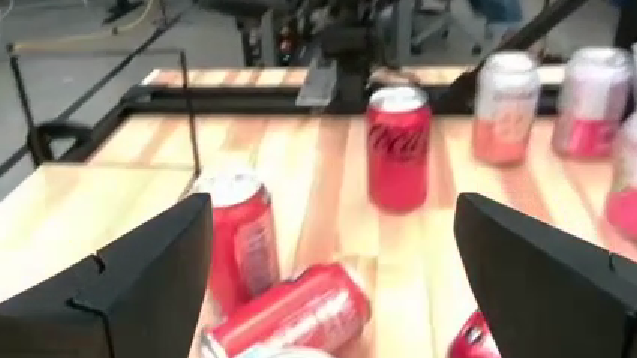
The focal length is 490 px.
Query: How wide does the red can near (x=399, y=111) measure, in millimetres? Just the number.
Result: 61
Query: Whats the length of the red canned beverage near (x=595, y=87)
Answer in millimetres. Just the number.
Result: 136
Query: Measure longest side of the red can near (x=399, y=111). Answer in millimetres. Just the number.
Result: 136
